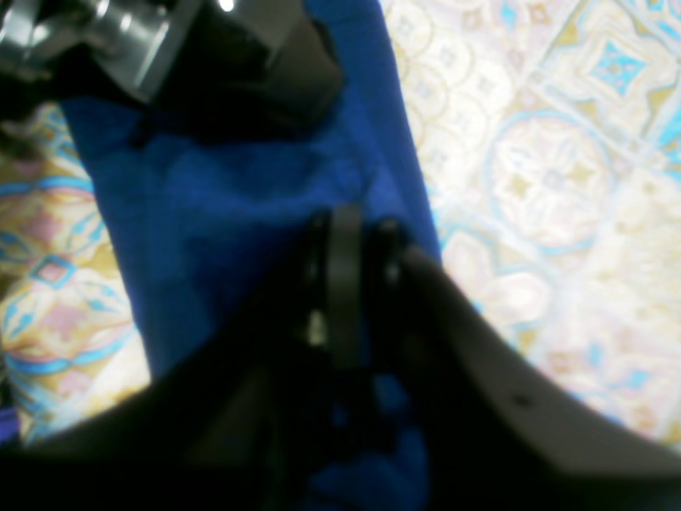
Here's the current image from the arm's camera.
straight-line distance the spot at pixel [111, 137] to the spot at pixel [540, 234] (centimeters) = 22.1
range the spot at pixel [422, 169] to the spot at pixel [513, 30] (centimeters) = 10.4
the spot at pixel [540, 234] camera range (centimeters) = 21.5
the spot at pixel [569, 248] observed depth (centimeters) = 21.7
